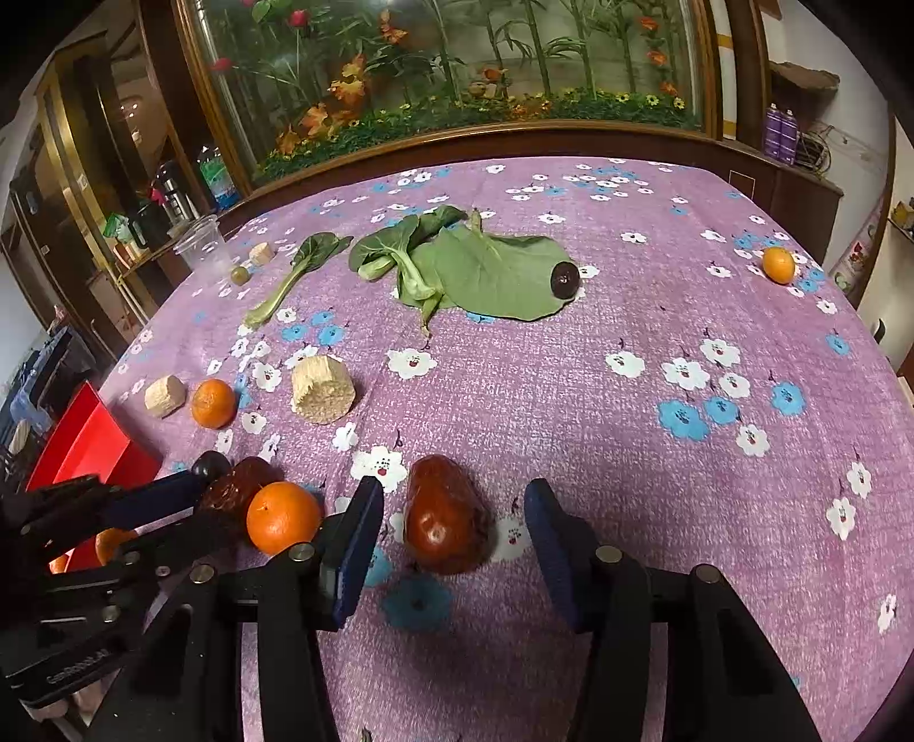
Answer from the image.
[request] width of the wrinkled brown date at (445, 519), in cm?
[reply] 2.9cm.
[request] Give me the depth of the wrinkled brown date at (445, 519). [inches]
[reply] 4.3in.
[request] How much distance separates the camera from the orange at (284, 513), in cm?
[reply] 12.4cm.
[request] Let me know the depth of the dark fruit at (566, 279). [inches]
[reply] 8.0in.
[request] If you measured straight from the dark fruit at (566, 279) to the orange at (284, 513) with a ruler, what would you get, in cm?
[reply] 20.0cm.
